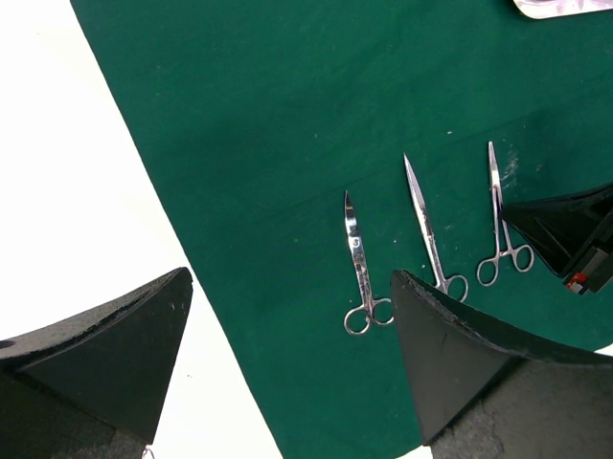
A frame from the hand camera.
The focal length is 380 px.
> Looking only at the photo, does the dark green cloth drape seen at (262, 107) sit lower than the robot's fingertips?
no
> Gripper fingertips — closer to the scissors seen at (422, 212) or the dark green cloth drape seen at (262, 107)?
the dark green cloth drape
